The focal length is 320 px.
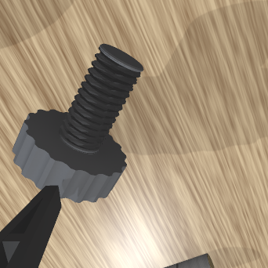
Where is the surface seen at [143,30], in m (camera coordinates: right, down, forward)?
(0.005, -0.047, 0.145)

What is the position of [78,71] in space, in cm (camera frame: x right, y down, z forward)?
(-2.7, -3.0, 15.4)

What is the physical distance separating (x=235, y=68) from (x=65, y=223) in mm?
129

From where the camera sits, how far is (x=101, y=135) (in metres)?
0.13

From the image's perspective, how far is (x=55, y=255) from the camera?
200mm

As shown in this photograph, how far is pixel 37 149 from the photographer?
12.1 centimetres

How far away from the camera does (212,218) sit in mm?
182

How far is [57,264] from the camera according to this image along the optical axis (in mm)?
203

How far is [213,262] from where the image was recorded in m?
0.20

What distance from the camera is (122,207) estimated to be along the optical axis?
0.599ft

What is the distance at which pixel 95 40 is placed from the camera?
0.15m
